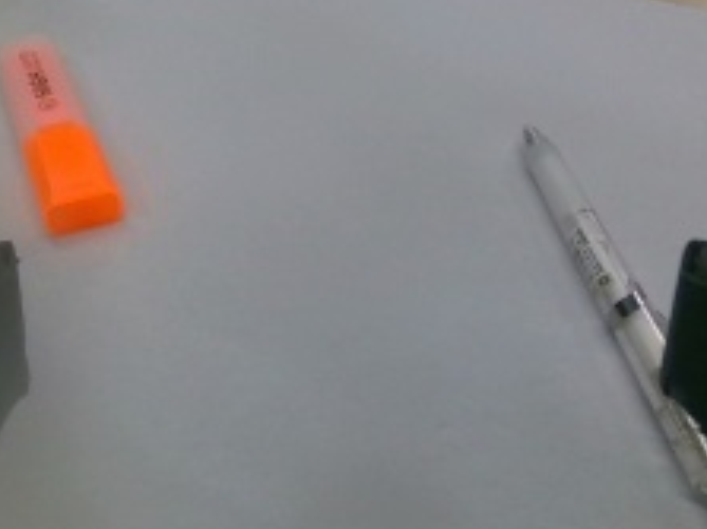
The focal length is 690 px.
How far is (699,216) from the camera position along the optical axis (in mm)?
234

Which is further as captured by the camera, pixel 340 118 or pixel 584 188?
pixel 340 118

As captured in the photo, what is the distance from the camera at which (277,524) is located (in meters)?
0.14

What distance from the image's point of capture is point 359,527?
0.15m

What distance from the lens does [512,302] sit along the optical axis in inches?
7.75

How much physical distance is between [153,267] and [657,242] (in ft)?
0.50

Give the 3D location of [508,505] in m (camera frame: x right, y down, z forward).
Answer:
(0.032, 0.051, 0.153)

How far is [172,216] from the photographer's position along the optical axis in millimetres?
211

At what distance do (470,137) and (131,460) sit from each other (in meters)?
0.17

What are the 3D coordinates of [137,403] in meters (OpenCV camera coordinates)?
(-0.051, 0.033, 0.161)

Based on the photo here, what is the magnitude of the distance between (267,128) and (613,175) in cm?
12.3

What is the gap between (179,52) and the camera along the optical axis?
0.29m

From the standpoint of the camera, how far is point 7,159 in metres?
0.23

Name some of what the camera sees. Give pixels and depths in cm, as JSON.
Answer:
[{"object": "highlighter", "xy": [58, 140], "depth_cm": 21.2}, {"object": "pen", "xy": [626, 302], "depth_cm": 19.0}]

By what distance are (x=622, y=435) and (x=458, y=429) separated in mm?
38

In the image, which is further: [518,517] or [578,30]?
[578,30]

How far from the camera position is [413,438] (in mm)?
162

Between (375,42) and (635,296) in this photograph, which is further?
(375,42)
